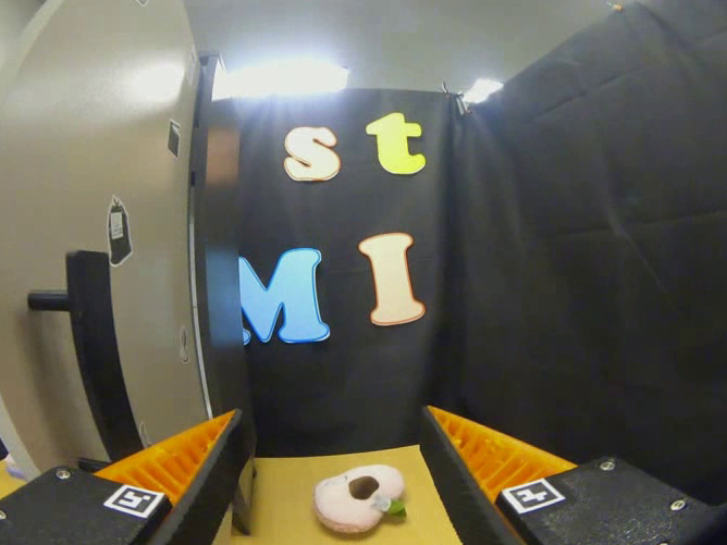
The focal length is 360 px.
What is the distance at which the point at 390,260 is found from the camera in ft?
3.352

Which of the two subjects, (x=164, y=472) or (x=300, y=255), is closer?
(x=164, y=472)

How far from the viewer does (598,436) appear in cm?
56.8

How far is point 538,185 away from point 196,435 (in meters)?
0.952

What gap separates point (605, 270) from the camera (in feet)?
2.092

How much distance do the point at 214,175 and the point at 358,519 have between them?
0.667m

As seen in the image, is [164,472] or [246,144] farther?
[246,144]

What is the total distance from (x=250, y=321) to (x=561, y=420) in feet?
2.885

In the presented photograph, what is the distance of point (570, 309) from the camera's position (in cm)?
71.4

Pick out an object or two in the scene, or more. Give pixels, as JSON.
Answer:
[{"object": "open door", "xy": [90, 272]}]

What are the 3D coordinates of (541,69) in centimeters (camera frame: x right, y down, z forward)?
(54.9, -66.8, 76.4)

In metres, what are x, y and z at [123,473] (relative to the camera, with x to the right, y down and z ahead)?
(-0.071, 0.072, 0.070)

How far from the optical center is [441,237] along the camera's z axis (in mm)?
1055

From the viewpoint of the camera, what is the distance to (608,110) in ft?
1.945

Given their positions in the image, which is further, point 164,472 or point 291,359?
point 291,359

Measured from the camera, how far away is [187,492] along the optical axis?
0.239ft

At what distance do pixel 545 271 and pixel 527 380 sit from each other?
1.044 ft

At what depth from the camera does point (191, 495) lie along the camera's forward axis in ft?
0.235
